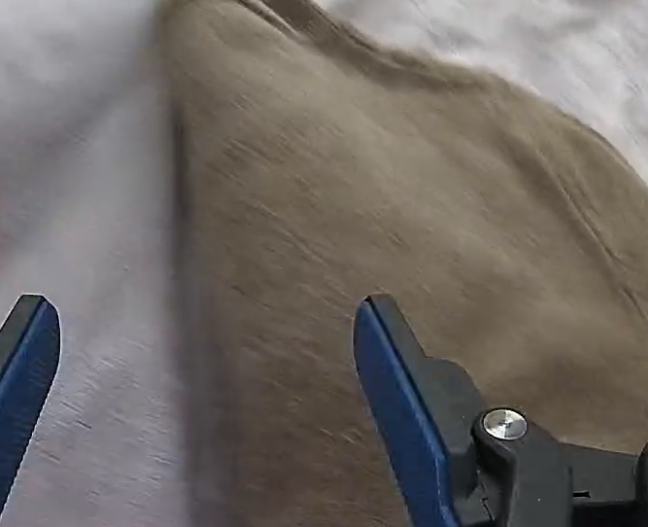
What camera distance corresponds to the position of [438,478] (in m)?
0.079

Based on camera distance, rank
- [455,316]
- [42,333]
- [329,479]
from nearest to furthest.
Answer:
1. [42,333]
2. [329,479]
3. [455,316]

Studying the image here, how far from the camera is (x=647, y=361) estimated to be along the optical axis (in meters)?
0.202

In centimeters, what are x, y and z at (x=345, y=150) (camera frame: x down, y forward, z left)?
(-3.4, 18.0, -0.7)

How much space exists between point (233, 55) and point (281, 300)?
83 mm

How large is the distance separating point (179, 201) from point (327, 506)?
100 mm

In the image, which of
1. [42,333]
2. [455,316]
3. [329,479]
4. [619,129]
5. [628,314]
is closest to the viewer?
[42,333]

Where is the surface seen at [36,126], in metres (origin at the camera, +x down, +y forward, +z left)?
(-0.040, 0.164, 0.087)

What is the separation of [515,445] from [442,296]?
0.315ft

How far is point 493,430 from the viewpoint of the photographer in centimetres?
8.4

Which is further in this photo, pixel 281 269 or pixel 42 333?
pixel 281 269

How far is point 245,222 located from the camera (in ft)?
0.549

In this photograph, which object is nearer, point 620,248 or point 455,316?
point 455,316

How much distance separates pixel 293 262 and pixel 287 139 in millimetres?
38

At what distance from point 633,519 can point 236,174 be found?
0.450ft

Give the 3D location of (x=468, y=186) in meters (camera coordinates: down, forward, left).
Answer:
(-0.025, 0.203, -0.051)

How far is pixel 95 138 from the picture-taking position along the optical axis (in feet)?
0.568

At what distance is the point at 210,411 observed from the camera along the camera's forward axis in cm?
16.3

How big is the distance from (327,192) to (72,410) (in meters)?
0.093

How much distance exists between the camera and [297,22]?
213 millimetres

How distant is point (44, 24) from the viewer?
0.581 feet

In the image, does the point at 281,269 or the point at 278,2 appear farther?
the point at 278,2

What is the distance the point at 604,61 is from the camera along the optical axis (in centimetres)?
37.5
